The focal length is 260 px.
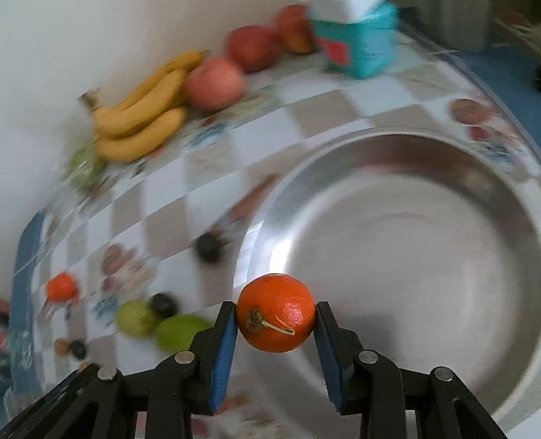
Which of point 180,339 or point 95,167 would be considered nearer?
point 180,339

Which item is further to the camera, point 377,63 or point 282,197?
point 377,63

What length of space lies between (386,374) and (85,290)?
368 mm

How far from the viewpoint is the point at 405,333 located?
0.483ft

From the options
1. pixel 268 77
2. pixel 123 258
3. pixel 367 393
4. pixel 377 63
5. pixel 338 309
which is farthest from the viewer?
pixel 268 77

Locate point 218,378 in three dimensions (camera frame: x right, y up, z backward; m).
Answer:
(-0.017, -0.049, -0.069)

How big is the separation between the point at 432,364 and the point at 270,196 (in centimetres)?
16.9

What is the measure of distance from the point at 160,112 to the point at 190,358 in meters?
0.321

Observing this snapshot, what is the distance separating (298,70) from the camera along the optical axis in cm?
29.9

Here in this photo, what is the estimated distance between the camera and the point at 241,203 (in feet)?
0.777

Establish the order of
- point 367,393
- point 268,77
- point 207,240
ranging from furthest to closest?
point 268,77, point 207,240, point 367,393

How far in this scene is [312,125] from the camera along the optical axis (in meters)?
0.246

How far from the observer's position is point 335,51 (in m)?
0.244

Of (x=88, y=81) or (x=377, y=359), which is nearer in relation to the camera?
(x=377, y=359)

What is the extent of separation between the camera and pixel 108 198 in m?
0.332

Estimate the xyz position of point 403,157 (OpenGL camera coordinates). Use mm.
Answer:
(105, 52, -183)

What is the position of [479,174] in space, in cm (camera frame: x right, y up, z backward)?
(15.7, 3.9, -14.8)

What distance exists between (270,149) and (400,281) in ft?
0.558

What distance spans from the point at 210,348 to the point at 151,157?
315 mm

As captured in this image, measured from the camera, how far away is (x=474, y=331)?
126mm

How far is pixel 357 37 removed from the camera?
8.03 inches

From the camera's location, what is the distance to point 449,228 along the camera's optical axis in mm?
162

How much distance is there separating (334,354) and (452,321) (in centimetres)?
12.6
